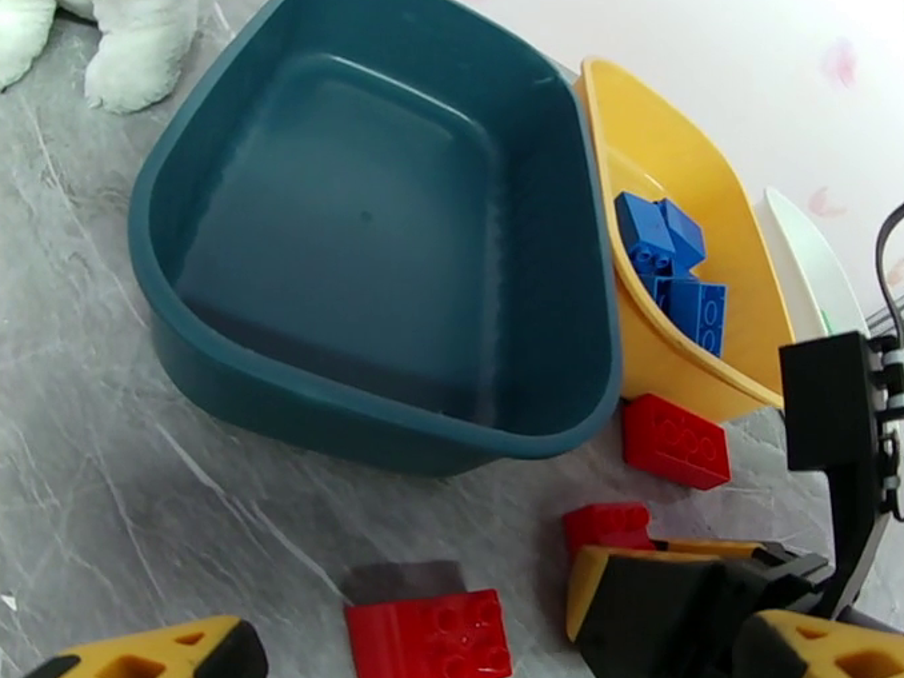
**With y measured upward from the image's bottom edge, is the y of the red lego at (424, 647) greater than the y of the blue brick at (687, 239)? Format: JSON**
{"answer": "no"}

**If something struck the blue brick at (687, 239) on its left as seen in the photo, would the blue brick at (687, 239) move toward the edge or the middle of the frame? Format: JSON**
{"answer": "the edge"}

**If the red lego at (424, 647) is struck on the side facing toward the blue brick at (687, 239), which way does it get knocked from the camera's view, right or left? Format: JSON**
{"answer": "left"}

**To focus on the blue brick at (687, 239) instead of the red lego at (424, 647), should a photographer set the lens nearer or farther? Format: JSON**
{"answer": "farther"}

